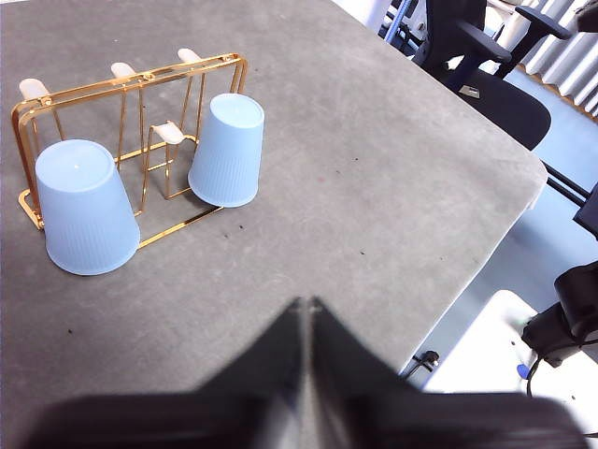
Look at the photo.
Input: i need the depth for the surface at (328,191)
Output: ~62.5 centimetres
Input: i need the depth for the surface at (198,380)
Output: ~41.1 centimetres
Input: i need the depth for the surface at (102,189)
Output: ~34.1 centimetres
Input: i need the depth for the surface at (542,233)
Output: ~200.0 centimetres
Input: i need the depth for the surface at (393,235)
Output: ~60.9 centimetres
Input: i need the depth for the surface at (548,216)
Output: ~209.5 centimetres
